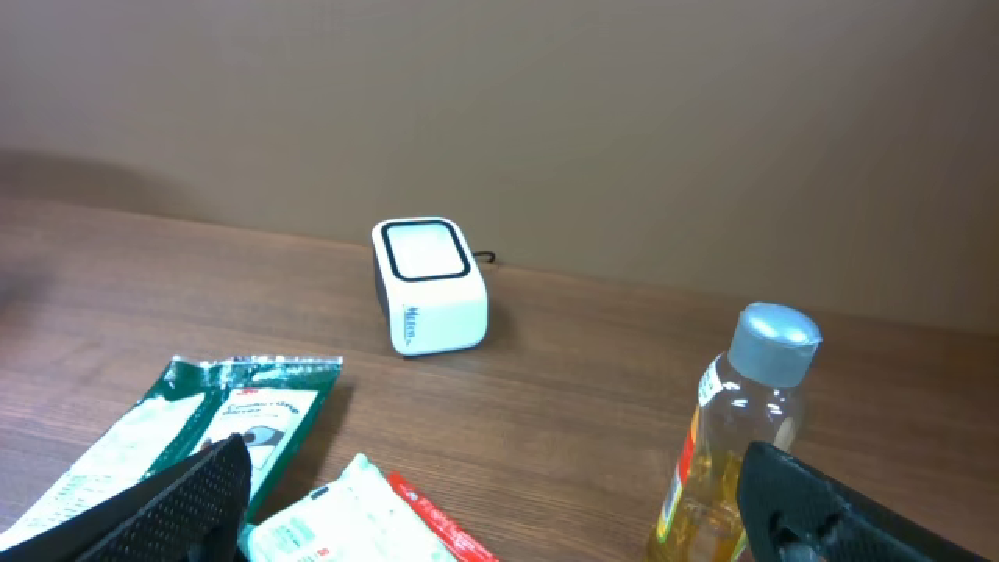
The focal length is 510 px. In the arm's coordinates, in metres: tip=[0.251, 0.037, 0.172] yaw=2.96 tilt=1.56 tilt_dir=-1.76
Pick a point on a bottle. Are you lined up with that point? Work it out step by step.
Bottle: at (734, 437)
Going straight down, the gripper lands: below the picture
Error right in the picture ~ 0.112 m
Error up in the picture ~ 0.100 m
Picture right, in the arm's axes = (cos(yaw), sin(yaw)) = (cos(2.96), sin(2.96)) = (-0.984, 0.181)
Picture up, in the arm's axes = (-sin(yaw), cos(yaw)) = (-0.181, -0.984)
Move = error right * picture right + error up * picture up = 0.112 * (-0.984, 0.181) + 0.100 * (-0.181, -0.984) = (-0.128, -0.078) m
New position = tip + move = (0.251, 0.037) + (-0.128, -0.078) = (0.123, -0.041) m
Distance to move = sqrt((-0.128)**2 + (-0.078)**2) = 0.150 m
Lined up (within 0.02 m)? 0.150 >= 0.02, so no
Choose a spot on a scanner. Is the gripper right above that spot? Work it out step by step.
Scanner: at (428, 284)
Going straight down, the gripper lands: below the picture
Error right in the picture ~ -0.048 m
Error up in the picture ~ 0.325 m
Picture right, in the arm's axes = (cos(yaw), sin(yaw)) = (cos(2.96), sin(2.96)) = (-0.984, 0.181)
Picture up, in the arm's axes = (-sin(yaw), cos(yaw)) = (-0.181, -0.984)
Move = error right * picture right + error up * picture up = -0.048 * (-0.984, 0.181) + 0.325 * (-0.181, -0.984) = (-0.012, -0.328) m
New position = tip + move = (0.251, 0.037) + (-0.012, -0.328) = (0.239, -0.291) m
Distance to move = sqrt((-0.012)**2 + (-0.328)**2) = 0.328 m
Lined up (within 0.02 m)? 0.328 >= 0.02, so no
